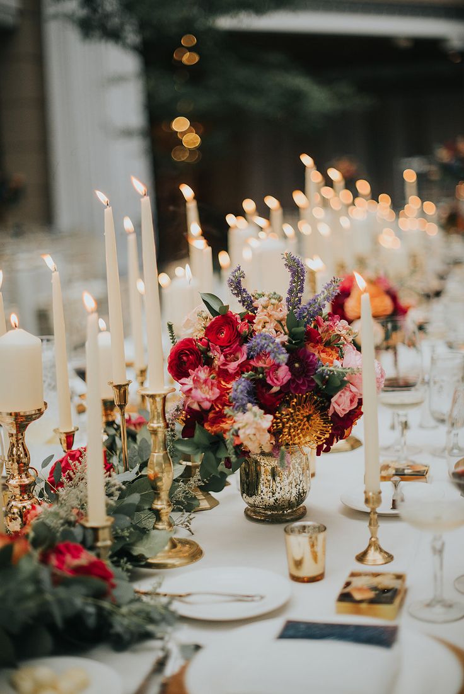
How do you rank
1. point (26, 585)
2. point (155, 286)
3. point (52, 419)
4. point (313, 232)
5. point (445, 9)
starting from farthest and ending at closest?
point (445, 9), point (313, 232), point (52, 419), point (155, 286), point (26, 585)

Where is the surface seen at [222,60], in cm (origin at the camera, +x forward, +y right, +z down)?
(867, -10, -303)

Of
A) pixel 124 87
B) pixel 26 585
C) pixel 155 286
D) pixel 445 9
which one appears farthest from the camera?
pixel 445 9

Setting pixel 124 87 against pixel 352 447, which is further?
pixel 124 87

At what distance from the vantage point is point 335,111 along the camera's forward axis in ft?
32.9

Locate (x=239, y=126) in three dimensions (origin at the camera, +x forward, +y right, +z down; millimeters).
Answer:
(9477, 91, -2539)

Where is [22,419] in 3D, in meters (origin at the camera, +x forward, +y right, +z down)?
(1.16, -0.30, 0.10)

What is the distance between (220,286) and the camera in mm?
3689

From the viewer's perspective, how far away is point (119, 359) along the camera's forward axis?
3.98 ft

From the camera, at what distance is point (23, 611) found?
0.81 metres

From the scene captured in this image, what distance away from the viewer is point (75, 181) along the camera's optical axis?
28.9ft

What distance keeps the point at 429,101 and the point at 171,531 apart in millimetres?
12556

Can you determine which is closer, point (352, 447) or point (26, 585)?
point (26, 585)

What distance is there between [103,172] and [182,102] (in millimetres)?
1207

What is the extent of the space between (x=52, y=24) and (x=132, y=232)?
27.0ft

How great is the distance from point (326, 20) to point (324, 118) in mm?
1786

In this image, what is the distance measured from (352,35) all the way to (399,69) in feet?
5.20

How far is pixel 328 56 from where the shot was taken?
12.0 metres

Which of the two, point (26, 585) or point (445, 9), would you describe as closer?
point (26, 585)

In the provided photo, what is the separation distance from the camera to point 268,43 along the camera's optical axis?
437 inches

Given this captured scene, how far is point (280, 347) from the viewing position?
1188 mm

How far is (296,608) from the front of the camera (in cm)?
101

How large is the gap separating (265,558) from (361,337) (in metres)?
0.36
